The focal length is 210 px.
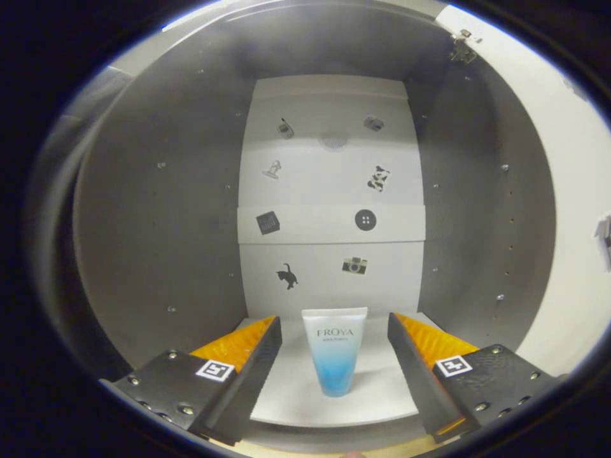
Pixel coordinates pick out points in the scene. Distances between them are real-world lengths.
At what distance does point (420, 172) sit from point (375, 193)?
107mm

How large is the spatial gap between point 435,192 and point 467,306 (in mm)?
214

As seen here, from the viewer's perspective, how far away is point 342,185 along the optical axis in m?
0.349

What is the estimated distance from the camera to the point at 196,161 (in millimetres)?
229

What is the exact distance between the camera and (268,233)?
14.01 inches

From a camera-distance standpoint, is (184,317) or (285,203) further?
(285,203)

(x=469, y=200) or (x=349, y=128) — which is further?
(x=349, y=128)

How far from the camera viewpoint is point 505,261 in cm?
13.4

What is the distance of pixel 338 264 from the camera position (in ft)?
1.127

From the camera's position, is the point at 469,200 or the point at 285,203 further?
the point at 285,203

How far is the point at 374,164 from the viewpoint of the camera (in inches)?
13.60

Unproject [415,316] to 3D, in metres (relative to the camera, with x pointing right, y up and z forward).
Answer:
(0.194, -0.183, 0.309)

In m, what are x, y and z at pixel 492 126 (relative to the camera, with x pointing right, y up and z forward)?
(0.200, 0.139, 0.132)

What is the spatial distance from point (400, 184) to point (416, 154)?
8.7 centimetres

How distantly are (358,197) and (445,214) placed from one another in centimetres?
15.0

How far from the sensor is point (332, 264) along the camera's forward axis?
34.4 centimetres

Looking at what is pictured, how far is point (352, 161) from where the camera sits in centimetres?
34.9
